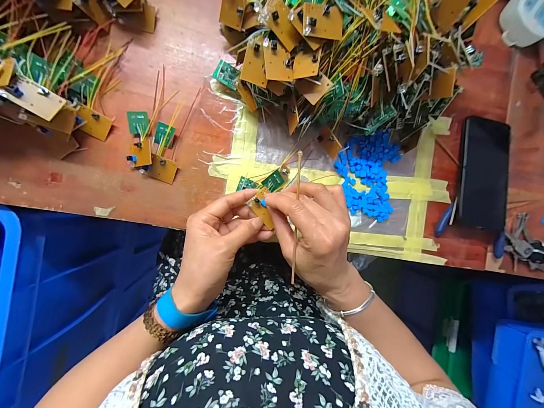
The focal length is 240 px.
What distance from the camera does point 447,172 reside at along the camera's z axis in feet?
1.28

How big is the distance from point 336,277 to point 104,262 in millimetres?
530

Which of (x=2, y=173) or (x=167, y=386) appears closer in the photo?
(x=167, y=386)

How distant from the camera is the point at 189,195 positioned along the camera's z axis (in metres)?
0.33

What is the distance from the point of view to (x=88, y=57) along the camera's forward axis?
31.3 centimetres

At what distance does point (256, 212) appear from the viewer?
11.02 inches

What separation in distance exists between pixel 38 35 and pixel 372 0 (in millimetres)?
381

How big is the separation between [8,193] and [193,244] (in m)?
0.27

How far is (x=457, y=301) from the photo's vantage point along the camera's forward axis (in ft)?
2.56

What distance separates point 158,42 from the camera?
0.33m

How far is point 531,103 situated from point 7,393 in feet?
3.12

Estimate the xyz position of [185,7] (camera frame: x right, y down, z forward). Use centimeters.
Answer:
(-12.4, -28.1, 34.0)

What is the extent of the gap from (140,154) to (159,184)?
0.04 metres

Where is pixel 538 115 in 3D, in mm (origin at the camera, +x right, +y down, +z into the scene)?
(465, -155, 416)

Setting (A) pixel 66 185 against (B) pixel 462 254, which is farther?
(B) pixel 462 254

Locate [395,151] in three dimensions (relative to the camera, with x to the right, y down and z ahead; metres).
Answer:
(0.189, -0.080, 0.363)

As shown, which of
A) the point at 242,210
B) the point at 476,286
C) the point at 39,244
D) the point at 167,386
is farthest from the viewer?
the point at 476,286

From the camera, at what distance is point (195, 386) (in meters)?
0.18

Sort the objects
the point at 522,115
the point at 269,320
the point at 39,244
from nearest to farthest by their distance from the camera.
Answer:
the point at 269,320
the point at 39,244
the point at 522,115

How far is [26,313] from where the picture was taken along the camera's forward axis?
0.35 m

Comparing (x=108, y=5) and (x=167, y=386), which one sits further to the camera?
(x=108, y=5)

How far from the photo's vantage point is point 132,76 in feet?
1.07

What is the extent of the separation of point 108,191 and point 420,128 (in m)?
0.43
